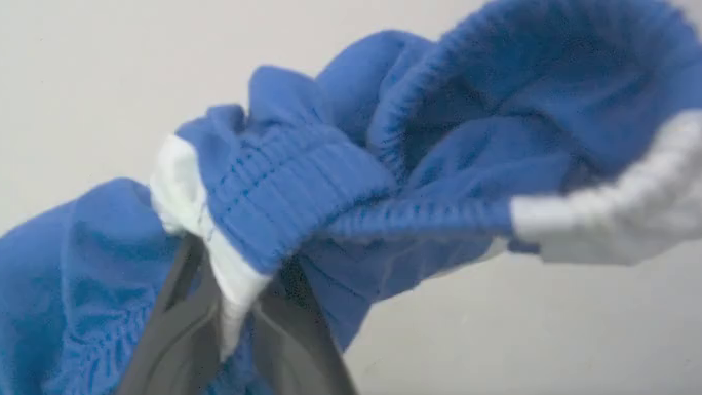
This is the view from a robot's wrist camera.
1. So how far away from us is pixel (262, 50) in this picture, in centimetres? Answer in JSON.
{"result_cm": 40.1}
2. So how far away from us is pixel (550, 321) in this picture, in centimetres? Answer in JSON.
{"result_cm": 54.9}
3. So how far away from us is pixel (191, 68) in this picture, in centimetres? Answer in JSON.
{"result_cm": 39.9}
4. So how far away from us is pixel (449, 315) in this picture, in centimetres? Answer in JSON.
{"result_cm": 53.3}
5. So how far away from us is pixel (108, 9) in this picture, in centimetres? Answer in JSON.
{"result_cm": 37.1}
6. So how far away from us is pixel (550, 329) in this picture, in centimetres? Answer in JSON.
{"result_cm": 55.3}
